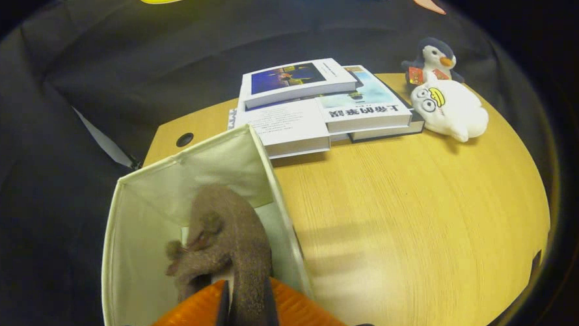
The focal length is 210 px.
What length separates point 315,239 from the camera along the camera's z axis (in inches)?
11.55

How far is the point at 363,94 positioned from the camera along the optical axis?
1.316ft

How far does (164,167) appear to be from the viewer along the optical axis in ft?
0.75

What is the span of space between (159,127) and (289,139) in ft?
1.81

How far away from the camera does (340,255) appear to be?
0.885 ft

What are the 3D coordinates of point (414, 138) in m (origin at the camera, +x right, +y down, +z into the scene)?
(0.265, -0.071, 0.395)

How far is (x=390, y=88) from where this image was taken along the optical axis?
0.47m

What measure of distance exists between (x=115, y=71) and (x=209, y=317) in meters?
0.82

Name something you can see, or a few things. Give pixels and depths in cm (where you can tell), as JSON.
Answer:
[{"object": "wooden table", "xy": [410, 217], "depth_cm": 28.8}, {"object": "open box", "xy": [130, 243], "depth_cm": 17.9}, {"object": "brown plush toy", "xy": [231, 237]}]

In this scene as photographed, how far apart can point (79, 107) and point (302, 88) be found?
84.2 centimetres

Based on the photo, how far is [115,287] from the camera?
12.0cm

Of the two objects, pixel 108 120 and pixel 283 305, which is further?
pixel 108 120

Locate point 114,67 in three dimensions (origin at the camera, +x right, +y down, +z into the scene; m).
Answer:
(-0.548, -0.421, 0.474)

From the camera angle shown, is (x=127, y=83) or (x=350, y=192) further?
(x=127, y=83)

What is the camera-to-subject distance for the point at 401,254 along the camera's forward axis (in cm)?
25.1

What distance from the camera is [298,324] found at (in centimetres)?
7.1

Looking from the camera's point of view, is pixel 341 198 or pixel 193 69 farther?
pixel 193 69

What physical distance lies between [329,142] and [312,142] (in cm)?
2.8
